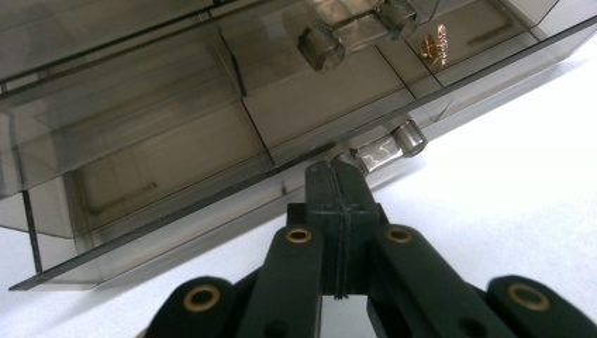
is the surface at column 225, row 161 more distant from the lens than the box located at column 162, row 120
(Y/N)
Y
What depth does the camera see the surface at column 130, row 218 at?
12.1 centimetres
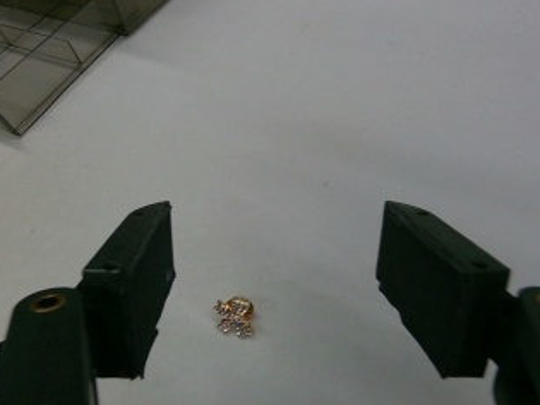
is the tiny earring located at column 234, row 316 more distant from the lens than the surface at column 131, row 340
(Y/N)
Y
What depth does the camera see the surface at column 167, row 172 at?
18.7 centimetres
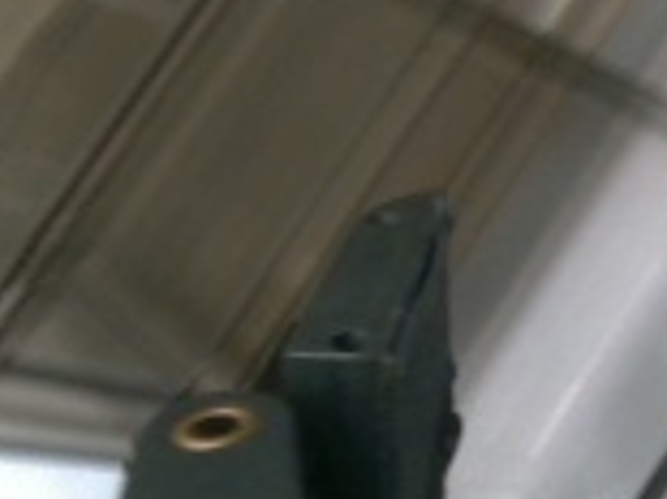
is the surface at column 221, row 419 more distant from the lens than the surface at column 204, row 49
(Y/N)
N
What depth does the camera see the surface at column 527, row 23 at?
16.6 centimetres
